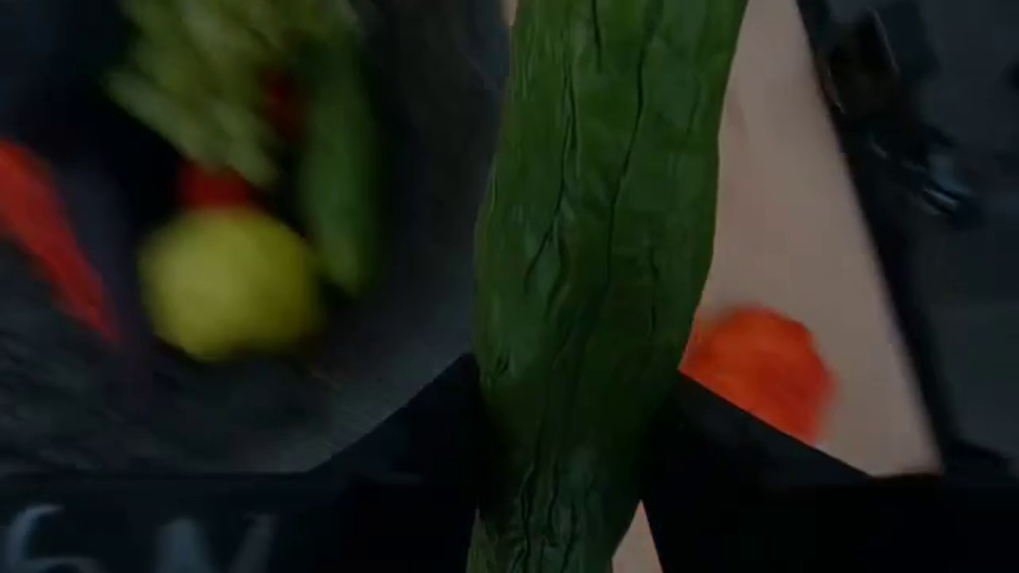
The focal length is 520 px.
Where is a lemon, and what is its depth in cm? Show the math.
Pixel: (228, 263)
Edge pixels: (220, 209), (240, 352)
Size in the image = √((240 - 220)² + (352 - 209)²) = 144 px
True size ≈ 6.8 cm
Depth = focal length × true size / size in the image = 520 × 6.8 / 144 = 24.6 cm
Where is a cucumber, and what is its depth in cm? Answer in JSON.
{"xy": [596, 223], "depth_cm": 6.9}
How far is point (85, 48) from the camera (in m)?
0.22
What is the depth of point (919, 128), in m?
0.29
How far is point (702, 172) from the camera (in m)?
0.07
